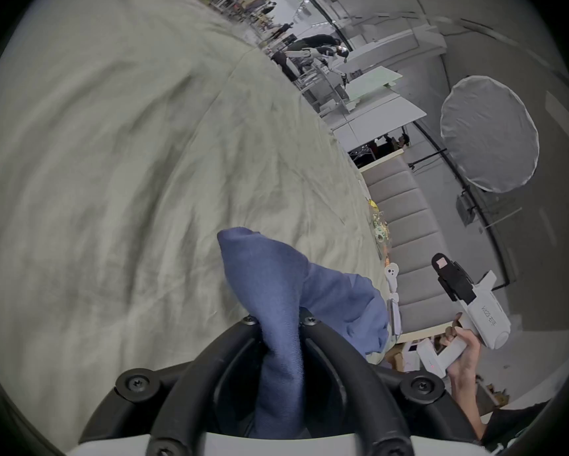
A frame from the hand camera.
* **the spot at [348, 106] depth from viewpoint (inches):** 122.6
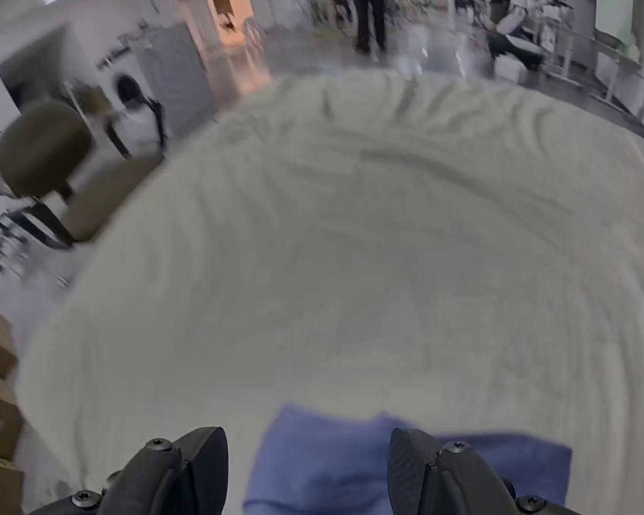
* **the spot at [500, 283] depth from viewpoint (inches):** 11.4
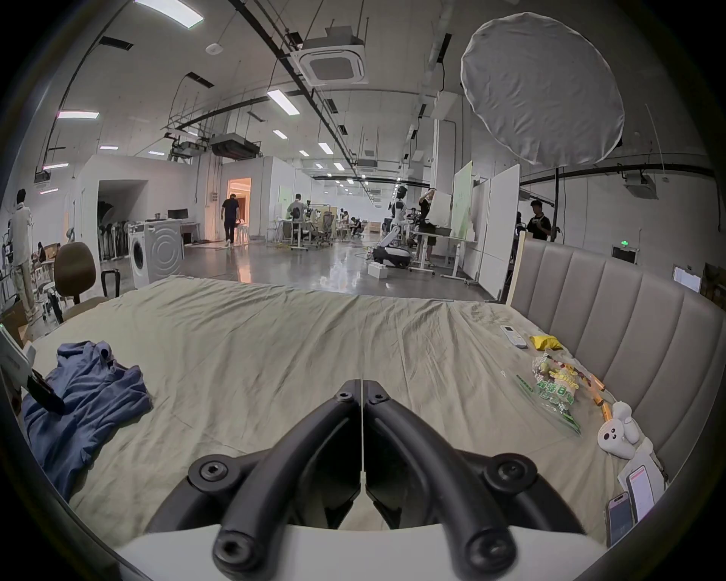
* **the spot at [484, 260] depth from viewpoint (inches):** 115.8
